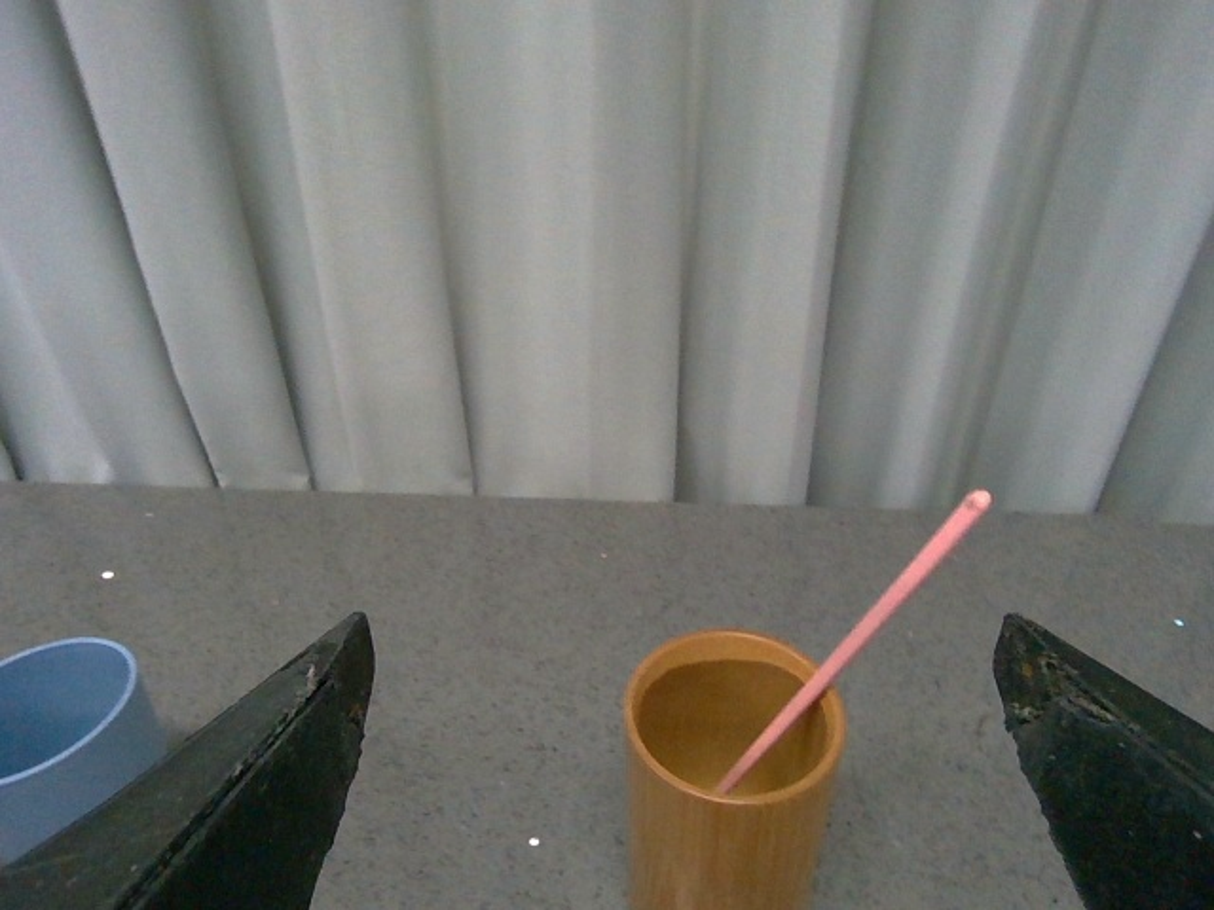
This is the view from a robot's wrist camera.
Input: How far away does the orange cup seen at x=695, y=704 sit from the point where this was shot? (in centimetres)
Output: Roughly 32.7 centimetres
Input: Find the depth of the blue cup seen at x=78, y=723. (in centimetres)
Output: Roughly 36.1 centimetres
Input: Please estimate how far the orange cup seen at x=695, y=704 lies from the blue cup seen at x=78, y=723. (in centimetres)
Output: Roughly 29.6 centimetres
